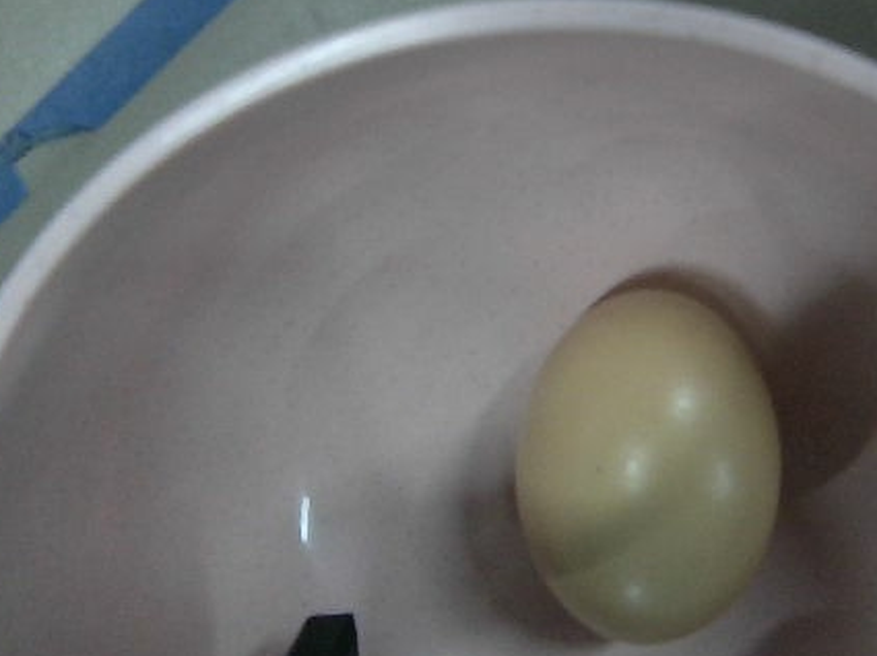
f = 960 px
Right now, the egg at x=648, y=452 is 1.4 inches from the gripper tips.
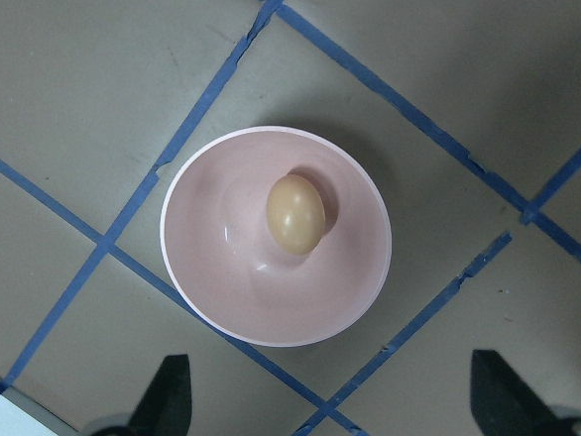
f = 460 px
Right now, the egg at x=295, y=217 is 6.6 inches from the gripper tips.
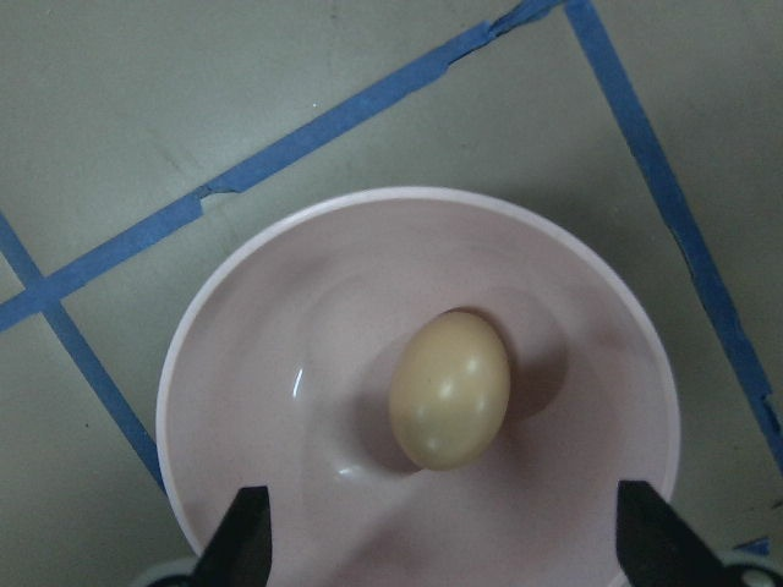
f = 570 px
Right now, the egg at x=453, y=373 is 1.9 inches from the gripper tips.
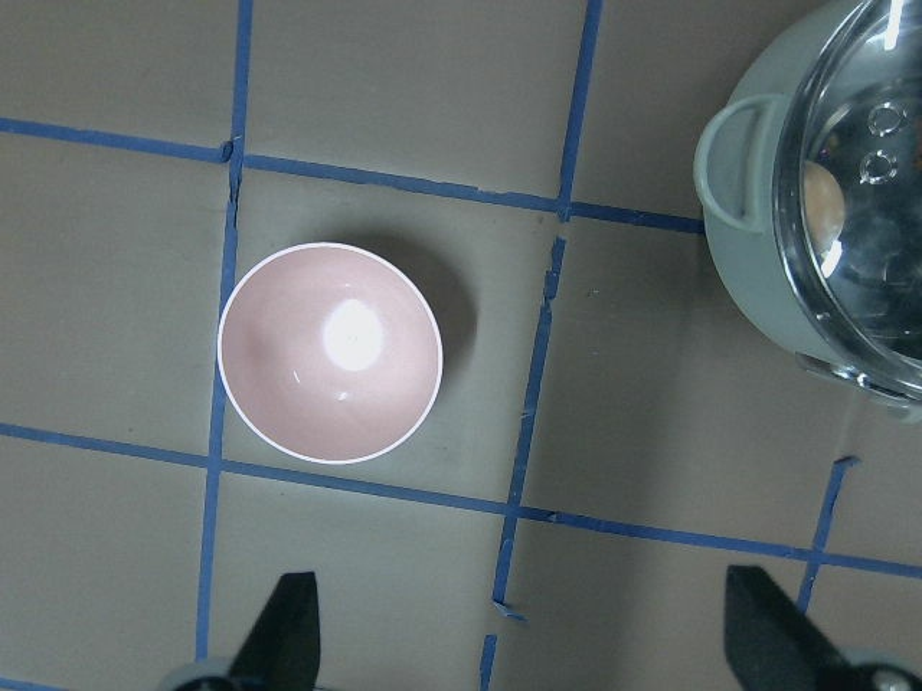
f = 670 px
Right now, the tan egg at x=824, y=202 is 13.4 inches from the gripper tips.
